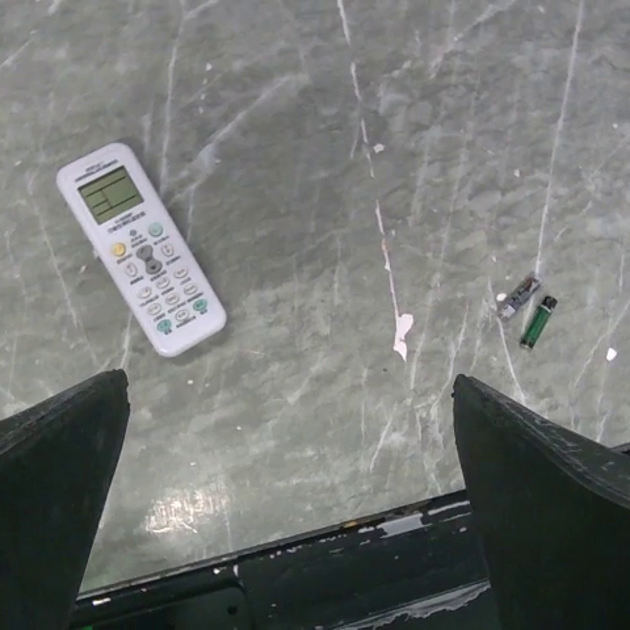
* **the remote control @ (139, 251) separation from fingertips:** 22.4 centimeters
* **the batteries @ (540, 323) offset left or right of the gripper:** right: 17.5 centimeters
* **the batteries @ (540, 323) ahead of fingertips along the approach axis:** 18.4 centimeters
